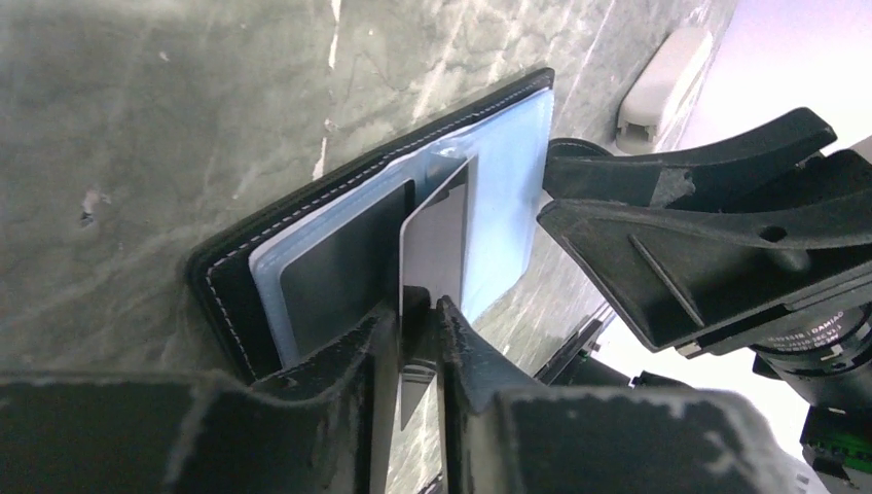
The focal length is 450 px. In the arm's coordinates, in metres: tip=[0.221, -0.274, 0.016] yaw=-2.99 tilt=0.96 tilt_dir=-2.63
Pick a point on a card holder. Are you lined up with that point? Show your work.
Card holder: at (219, 275)
Spot straight below the gripper: (388, 287)
Offset right in the picture ≈ -0.056 m
Offset up in the picture ≈ 0.043 m
Picture right, in the arm's axes = (cos(yaw), sin(yaw)) = (cos(-2.99), sin(-2.99)) = (-0.989, -0.151)
Picture up, in the arm's axes = (-sin(yaw), cos(yaw)) = (0.151, -0.989)
Move = offset right × picture right + offset up × picture up = -0.056 × (-0.989, -0.151) + 0.043 × (0.151, -0.989) = (0.062, -0.034) m
Target = tip + move = (0.221, -0.274) + (0.062, -0.034) = (0.283, -0.308) m
Distance to move = √(0.062² + (-0.034)²) = 0.071 m
Lined up (within 0.02 m)? 0.071 ≥ 0.02, so no
